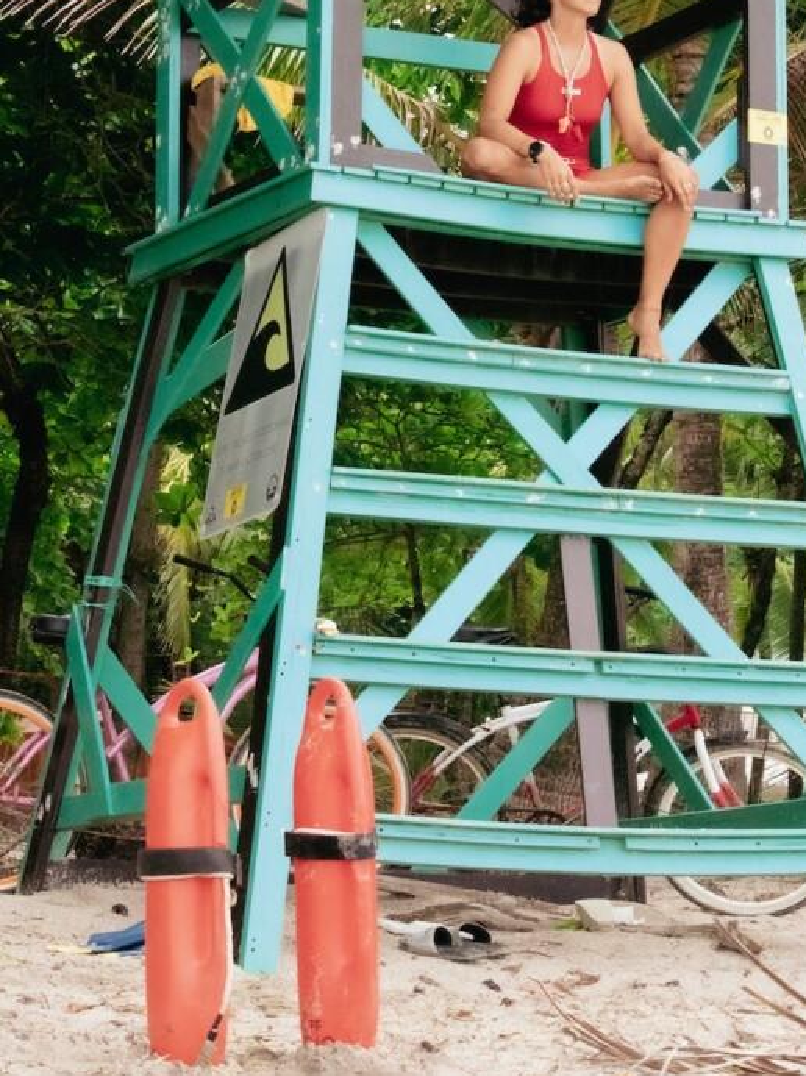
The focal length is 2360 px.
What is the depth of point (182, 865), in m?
5.996
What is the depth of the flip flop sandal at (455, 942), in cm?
860.9
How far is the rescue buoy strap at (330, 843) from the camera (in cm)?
614.5
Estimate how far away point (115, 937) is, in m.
8.312
